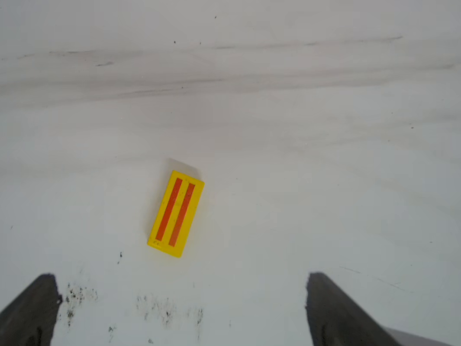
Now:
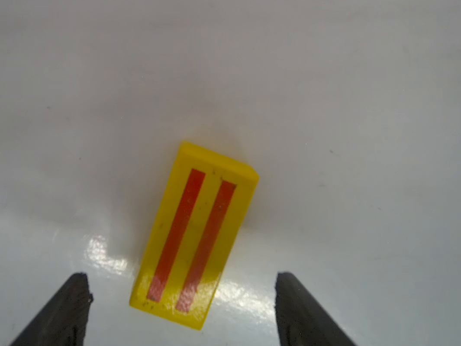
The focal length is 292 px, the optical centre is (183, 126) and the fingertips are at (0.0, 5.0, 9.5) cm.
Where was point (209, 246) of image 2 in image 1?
[184, 213]
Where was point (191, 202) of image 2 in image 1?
[176, 192]
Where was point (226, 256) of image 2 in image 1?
[192, 218]
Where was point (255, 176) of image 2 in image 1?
[203, 182]
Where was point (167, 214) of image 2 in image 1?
[166, 197]
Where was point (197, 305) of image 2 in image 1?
[178, 242]
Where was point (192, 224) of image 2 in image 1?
[176, 202]
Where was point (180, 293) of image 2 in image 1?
[171, 236]
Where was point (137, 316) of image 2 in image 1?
[150, 252]
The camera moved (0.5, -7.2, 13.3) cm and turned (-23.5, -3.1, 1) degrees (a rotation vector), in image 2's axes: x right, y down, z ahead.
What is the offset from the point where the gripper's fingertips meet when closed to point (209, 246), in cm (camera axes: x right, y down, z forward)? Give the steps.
Same point in image 1: (184, 213)
Lens distortion: small
Corrected for the turn = (184, 213) rotated by (23.5, 3.1, -1) degrees = (200, 90)
Shift in y = 90 - 246 = -156 px
Pixels from centre = 90 - 126 = -36 px
Depth = (focal length * move down - pixels from centre * move ahead) / shift = (292 * (-7.2) - (-36) * 13.3) / (-156) = (-2102.4 - (-478.8)) / (-156) = -1623.6 / (-156) = 10.4 cm
Right of the camera: about 0.9 cm
Down from the camera: about 4.0 cm
Offset = (right, down, depth) - fingertips = (0.9, 4.0, 10.4) - (0.0, 5.0, 9.5) = (0.9, -1.0, 0.9) cm
Is that point where the fingertips would close? maybe
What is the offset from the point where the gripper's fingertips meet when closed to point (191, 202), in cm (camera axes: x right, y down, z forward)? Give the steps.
Same point in image 1: (176, 192)
Lens distortion: small
Corrected for the turn = (176, 192) rotated by (23.5, 3.1, -1) degrees = (192, 70)
Shift in y = 70 - 202 = -132 px
Pixels from centre = 70 - 126 = -56 px
Depth = (focal length * move down - pixels from centre * move ahead) / shift = (292 * (-7.2) - (-56) * 13.3) / (-132) = (-2102.4 - (-744.8)) / (-132) = -1357.6 / (-132) = 10.3 cm
Right of the camera: about 0.3 cm
Down from the camera: about 2.5 cm
Offset = (right, down, depth) - fingertips = (0.3, 2.5, 10.3) - (0.0, 5.0, 9.5) = (0.3, -2.5, 0.8) cm
Is that point where the fingertips would close? no
